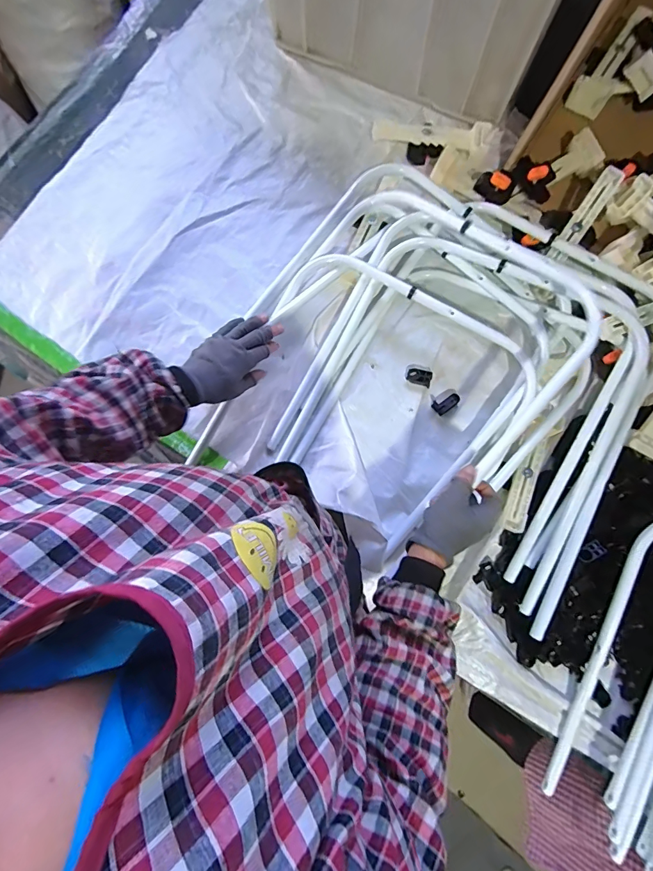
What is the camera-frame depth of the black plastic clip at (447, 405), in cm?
66.8
